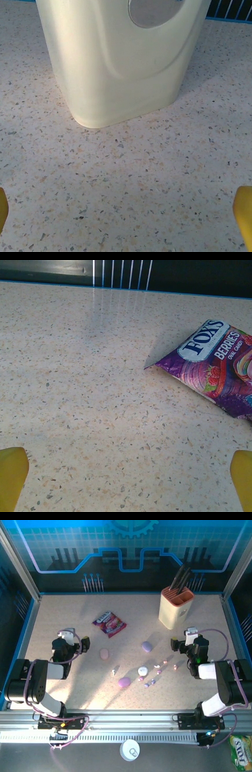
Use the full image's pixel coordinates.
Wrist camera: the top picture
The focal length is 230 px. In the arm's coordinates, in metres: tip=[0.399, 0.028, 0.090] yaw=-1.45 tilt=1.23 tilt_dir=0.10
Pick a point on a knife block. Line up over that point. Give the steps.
Knife block: at (115, 60)
Spot straight below the gripper: (113, 250)
Error right in the picture: about -0.001 m
Error up in the picture: about 0.101 m
Picture right, in the arm's axes = (cos(yaw), sin(yaw)) = (cos(-1.45), sin(-1.45)) = (0.121, -0.993)
Picture up, in the arm's axes = (-sin(yaw), cos(yaw)) = (0.993, 0.121)
Move = error right * picture right + error up * picture up = -0.001 * (0.121, -0.993) + 0.101 * (0.993, 0.121) = (0.100, 0.013) m
Target = tip + move = (0.399, 0.028) + (0.100, 0.013) = (0.499, 0.041) m
Length of the move = sqrt(0.100^2 + 0.013^2) = 0.101 m
Lined up before moving (within 0.02 m)? 0.101 >= 0.02, so no
